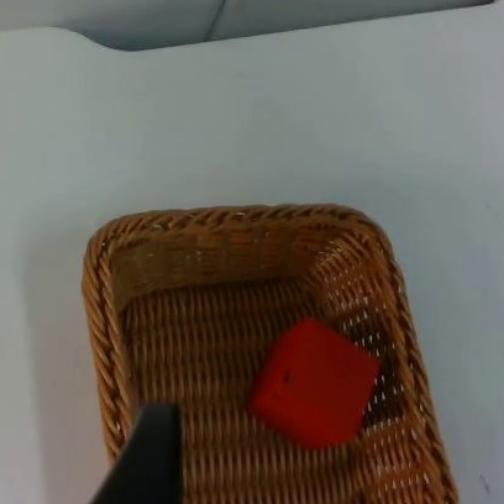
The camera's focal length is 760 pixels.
(1) With x growing to the right, is centre_x minus the basket at pixel (99,318)'s x greater than zero? Answer in JSON.
Solution: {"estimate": "yes"}
(2) Would the basket at pixel (99,318) get closer to the centre if the camera's view shifted right? Answer in JSON.
Solution: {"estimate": "no"}
